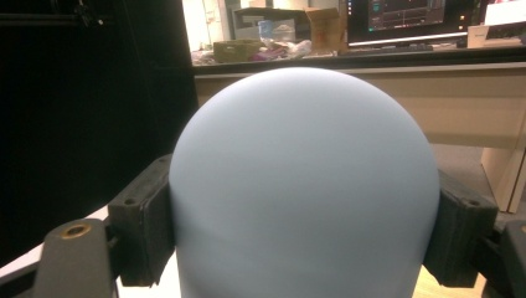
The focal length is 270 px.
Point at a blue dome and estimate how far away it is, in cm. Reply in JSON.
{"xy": [304, 186], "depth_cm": 6.5}
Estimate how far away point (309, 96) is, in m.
0.07
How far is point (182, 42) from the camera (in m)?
1.25
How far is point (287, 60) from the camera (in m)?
1.23
